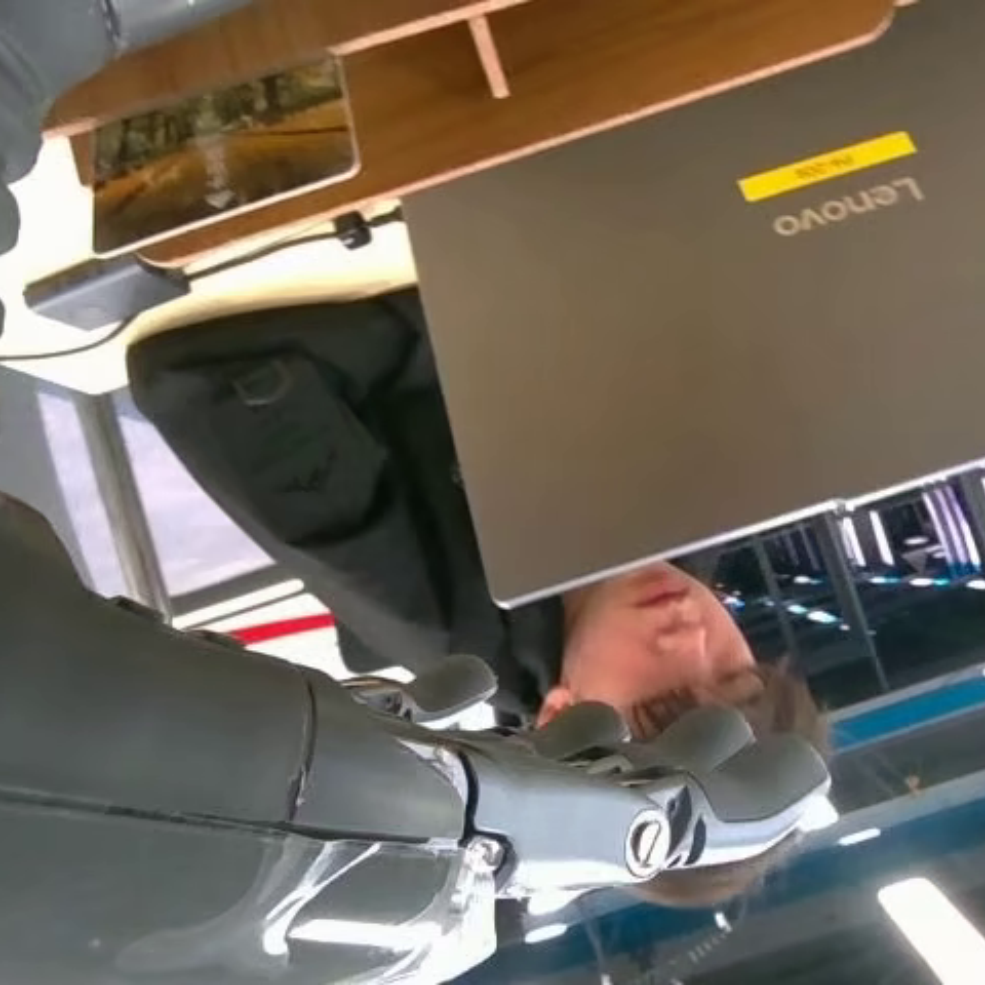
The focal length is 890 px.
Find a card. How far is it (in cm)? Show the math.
Position in the image: (220, 134)
Opposite edges: (92, 194), (346, 119)
Size in pixels = √((346 - 92)² + (194 - 119)²) = 265 px
Physical size ≈ 5.4 cm
Distance from the camera = focal length · physical size / size in pixels = 890 · 5.4 / 265 = 18.1 cm
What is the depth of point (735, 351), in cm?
34.9
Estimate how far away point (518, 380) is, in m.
0.36
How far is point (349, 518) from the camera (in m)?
0.60
